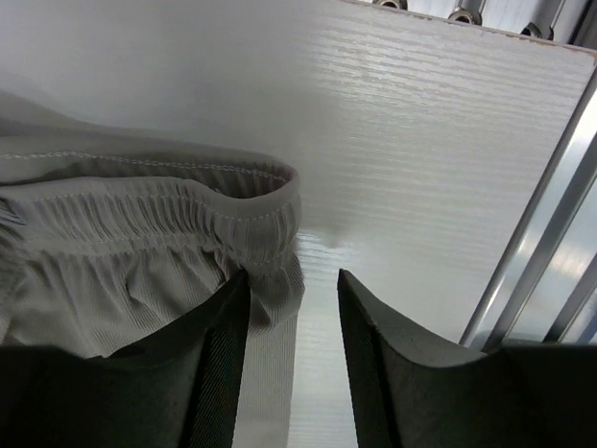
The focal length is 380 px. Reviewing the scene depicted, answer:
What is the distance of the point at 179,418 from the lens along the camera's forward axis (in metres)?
0.06

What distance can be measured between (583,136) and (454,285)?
80 millimetres

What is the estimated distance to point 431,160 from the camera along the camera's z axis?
0.15m

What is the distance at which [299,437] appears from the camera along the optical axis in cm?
22.2

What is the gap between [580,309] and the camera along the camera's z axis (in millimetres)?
187

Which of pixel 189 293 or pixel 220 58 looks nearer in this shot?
pixel 220 58

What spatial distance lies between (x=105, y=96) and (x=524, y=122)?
157 mm

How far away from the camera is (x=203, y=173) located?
0.14 m

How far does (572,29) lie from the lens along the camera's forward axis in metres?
0.14

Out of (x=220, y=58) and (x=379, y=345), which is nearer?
(x=379, y=345)

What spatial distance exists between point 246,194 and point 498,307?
135 millimetres

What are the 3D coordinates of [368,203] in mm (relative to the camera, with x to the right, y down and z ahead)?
(29, -8, 156)

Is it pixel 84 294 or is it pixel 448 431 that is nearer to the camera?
pixel 448 431

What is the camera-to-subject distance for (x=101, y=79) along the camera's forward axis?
130 mm

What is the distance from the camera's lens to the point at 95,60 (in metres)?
0.13

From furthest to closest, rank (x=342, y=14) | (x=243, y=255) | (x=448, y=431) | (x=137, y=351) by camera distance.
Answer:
(x=243, y=255) > (x=342, y=14) > (x=137, y=351) > (x=448, y=431)

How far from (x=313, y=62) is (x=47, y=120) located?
9.8 cm

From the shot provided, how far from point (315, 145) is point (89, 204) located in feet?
0.29

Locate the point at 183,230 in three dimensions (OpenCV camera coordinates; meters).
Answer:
(-0.045, 0.003, 0.147)

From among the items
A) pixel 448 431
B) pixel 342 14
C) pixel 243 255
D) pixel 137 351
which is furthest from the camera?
pixel 243 255

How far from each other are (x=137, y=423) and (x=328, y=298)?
0.13 meters

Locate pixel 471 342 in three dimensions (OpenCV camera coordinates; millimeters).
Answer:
(90, 62, 193)

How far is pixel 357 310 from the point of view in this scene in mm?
101
